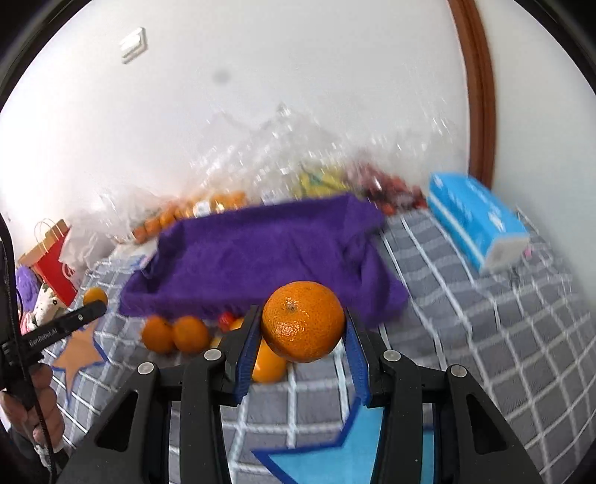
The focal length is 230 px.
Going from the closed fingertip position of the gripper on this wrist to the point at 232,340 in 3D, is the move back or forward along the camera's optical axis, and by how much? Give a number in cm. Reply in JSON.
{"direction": "back", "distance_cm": 4.6}

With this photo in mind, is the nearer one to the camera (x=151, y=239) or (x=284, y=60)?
(x=284, y=60)

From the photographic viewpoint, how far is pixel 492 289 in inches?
7.32

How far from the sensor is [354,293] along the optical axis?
200 millimetres

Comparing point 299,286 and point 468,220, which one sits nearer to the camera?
point 299,286

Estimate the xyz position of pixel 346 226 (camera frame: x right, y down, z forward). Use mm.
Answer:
(59, -37, 302)

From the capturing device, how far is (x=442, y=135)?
410mm

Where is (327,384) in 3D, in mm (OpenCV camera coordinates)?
(21, 108, 167)

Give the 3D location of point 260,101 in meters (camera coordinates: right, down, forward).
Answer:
(-0.088, -0.320, 0.402)

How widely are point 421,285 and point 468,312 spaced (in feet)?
0.213

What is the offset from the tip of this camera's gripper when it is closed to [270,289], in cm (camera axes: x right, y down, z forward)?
(-3.8, 0.5, 13.7)

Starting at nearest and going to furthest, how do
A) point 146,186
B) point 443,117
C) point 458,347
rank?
point 458,347
point 443,117
point 146,186

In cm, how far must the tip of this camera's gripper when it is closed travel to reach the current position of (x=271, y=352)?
7.2

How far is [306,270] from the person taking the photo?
28.0cm

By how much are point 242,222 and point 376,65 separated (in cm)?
42.8

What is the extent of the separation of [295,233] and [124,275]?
0.351 m

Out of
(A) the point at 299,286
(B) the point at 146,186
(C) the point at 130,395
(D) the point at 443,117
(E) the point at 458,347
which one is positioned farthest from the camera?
(B) the point at 146,186

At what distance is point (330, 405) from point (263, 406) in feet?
0.183

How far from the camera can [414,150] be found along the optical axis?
1.317ft

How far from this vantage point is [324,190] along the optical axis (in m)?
0.386

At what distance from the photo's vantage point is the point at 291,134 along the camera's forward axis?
387mm

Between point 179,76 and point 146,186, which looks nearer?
point 179,76

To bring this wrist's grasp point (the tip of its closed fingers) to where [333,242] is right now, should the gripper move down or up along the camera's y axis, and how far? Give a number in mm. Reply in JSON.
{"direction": "up", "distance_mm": 51}

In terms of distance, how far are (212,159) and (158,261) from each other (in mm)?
236

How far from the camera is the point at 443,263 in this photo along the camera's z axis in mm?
235

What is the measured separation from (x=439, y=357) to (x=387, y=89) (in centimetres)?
49.2

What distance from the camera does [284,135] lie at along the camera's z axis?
39.6 centimetres
